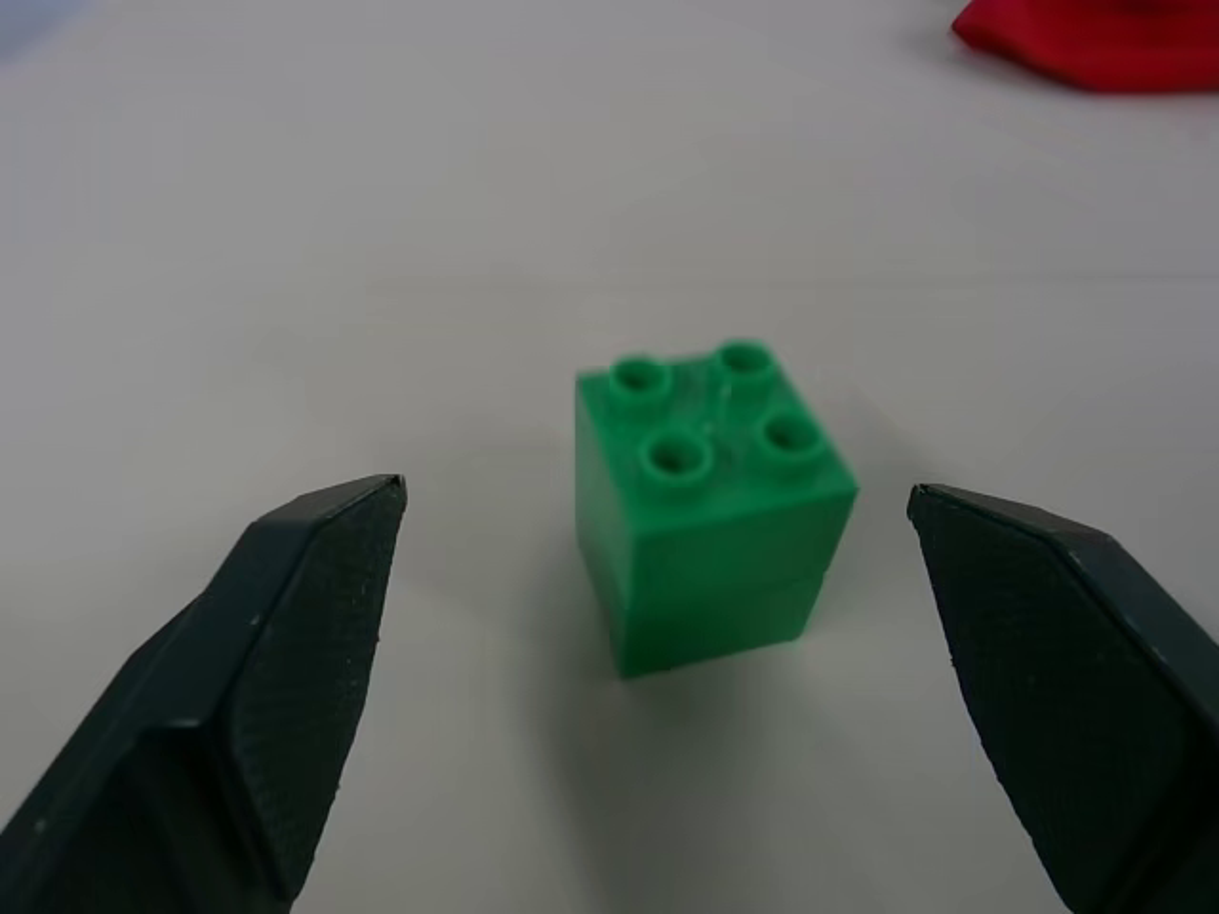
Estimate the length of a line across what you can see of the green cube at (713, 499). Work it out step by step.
True span ≈ 5.1 cm
Opposite edges: (680, 360), (750, 648)
Apparent span = √((750 - 680)² + (648 - 360)²) = 296 px
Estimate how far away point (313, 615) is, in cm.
7.0
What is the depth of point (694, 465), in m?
0.113
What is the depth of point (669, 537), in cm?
10.8
